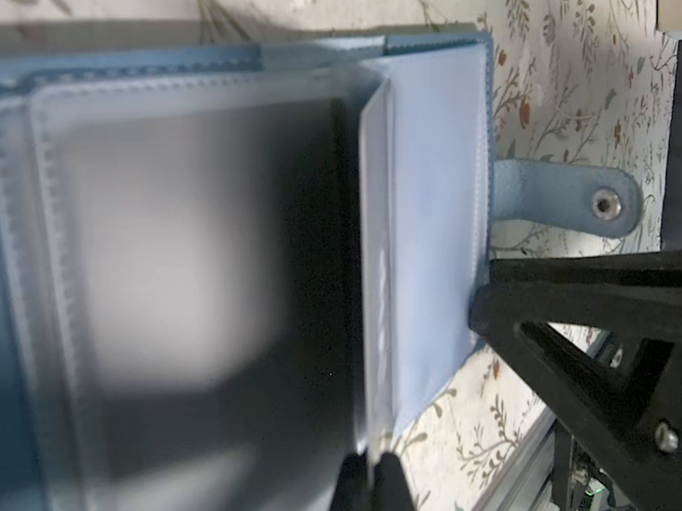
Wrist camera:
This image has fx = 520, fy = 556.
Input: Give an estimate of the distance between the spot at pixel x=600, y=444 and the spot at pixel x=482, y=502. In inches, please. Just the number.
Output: 3.4
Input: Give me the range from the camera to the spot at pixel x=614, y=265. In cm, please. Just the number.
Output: 17.8
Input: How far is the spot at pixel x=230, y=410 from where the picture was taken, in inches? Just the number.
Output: 3.9
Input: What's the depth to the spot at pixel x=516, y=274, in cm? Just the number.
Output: 18.2
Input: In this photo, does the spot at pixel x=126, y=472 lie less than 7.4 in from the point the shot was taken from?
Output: yep
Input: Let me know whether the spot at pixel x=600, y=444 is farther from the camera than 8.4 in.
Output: nope
